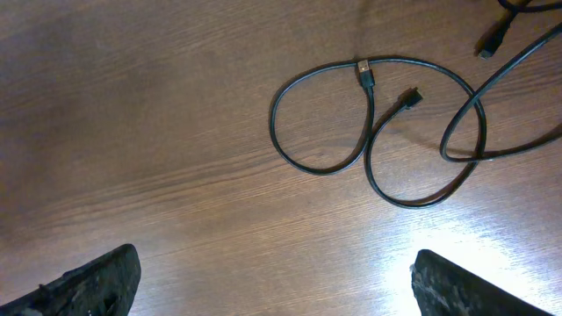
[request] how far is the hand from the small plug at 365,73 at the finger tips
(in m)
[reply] ~0.300m
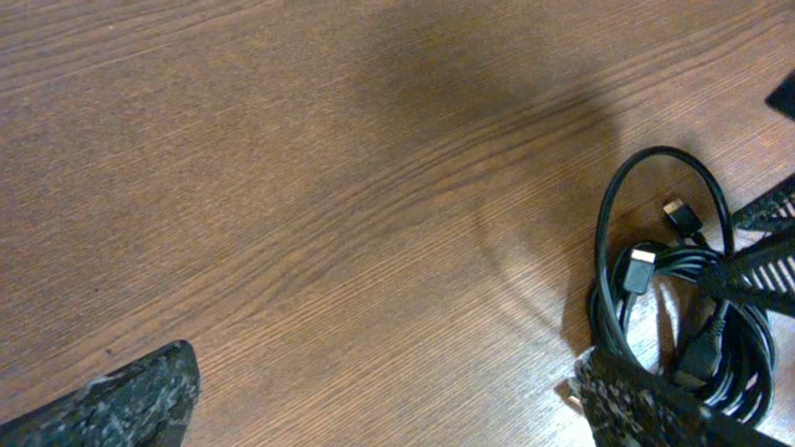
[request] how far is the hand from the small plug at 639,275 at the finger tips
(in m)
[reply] ~0.215m
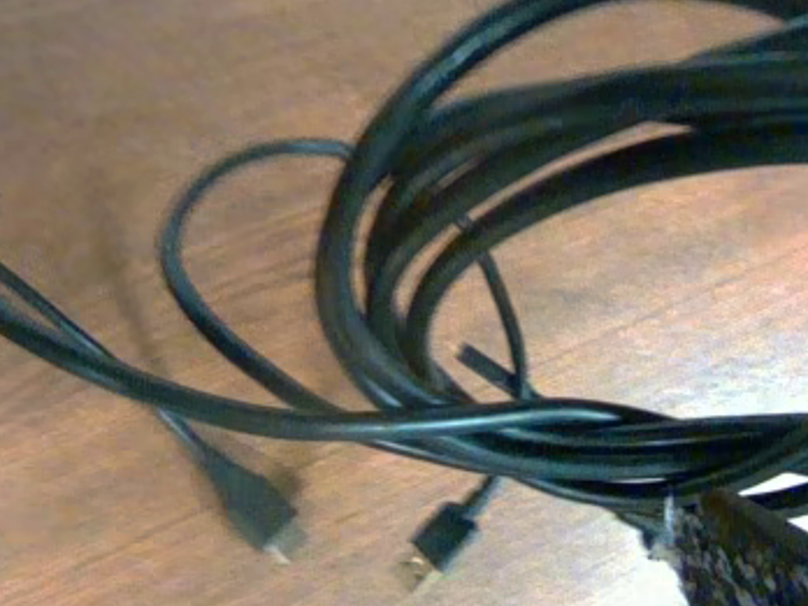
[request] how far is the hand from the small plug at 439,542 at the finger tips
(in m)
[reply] ~0.232m
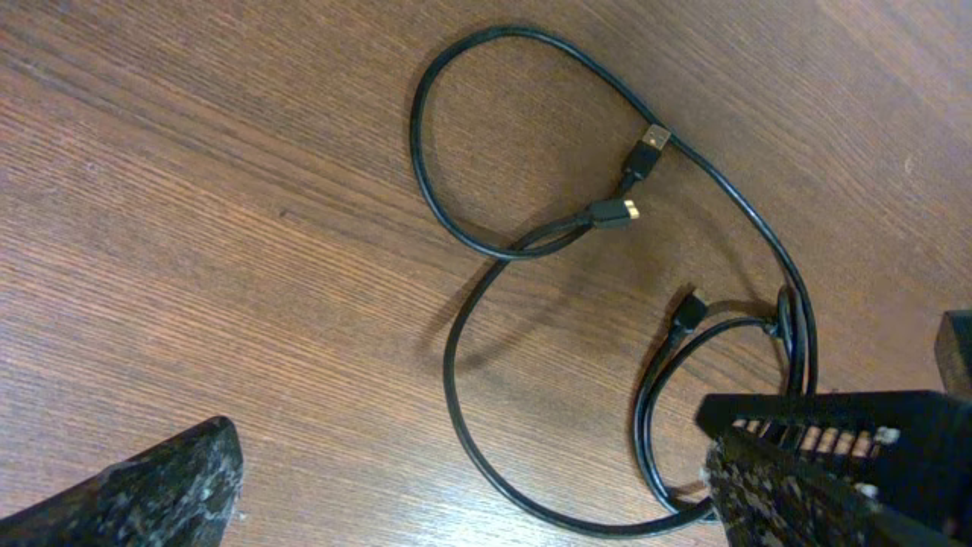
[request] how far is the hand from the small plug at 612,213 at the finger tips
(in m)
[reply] ~0.208m
